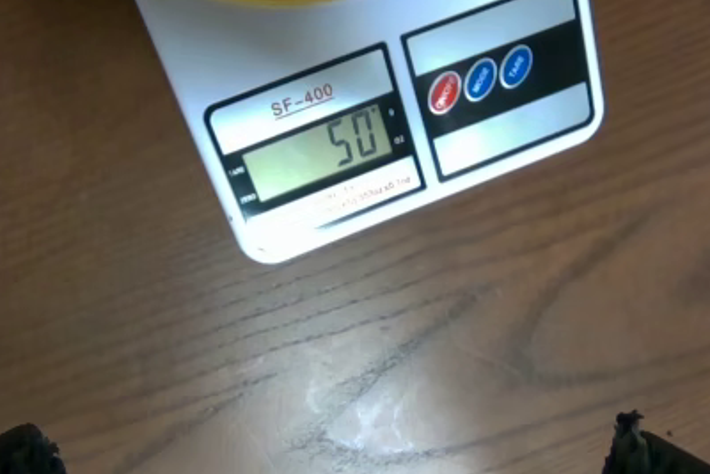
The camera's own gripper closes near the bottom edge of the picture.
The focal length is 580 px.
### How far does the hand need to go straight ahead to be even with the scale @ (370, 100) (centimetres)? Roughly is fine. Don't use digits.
Fourteen centimetres

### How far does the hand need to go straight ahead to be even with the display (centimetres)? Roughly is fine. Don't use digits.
Thirteen centimetres

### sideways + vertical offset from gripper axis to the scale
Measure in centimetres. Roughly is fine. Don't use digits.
One centimetre right and three centimetres up

